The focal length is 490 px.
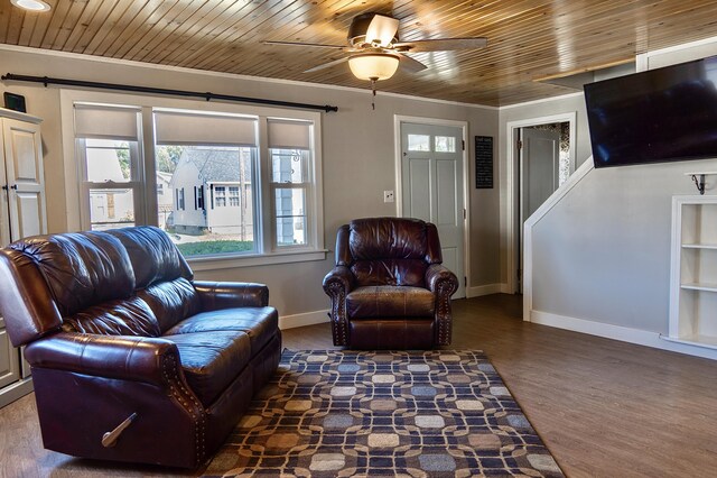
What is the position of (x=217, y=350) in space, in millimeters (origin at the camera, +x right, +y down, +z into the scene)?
(-688, 546, 2377)

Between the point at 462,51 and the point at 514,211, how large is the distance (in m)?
2.82

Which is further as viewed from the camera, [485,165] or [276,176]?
[485,165]

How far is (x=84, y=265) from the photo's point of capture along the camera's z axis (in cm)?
249

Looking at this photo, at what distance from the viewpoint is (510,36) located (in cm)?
335

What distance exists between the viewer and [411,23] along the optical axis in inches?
121

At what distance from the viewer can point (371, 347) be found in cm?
380

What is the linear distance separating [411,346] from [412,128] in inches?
101

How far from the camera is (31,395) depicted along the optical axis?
311 cm

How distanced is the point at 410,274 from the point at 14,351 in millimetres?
2908

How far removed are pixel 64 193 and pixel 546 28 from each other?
11.7 feet

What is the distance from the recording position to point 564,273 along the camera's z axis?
4457 mm

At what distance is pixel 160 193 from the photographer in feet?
13.2

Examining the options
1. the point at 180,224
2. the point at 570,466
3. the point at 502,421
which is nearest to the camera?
the point at 570,466

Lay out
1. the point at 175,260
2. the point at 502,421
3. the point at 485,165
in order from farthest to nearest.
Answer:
the point at 485,165
the point at 175,260
the point at 502,421

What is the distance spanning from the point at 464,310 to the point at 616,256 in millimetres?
1662

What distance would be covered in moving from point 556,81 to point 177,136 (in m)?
3.55

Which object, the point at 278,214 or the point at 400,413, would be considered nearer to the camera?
the point at 400,413

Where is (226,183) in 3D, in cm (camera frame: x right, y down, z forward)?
(-118, -50, 435)

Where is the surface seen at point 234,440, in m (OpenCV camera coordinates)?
(-0.62, 1.01, 2.43)

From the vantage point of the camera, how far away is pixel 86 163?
3.71 meters

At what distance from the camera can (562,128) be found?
5.92 meters
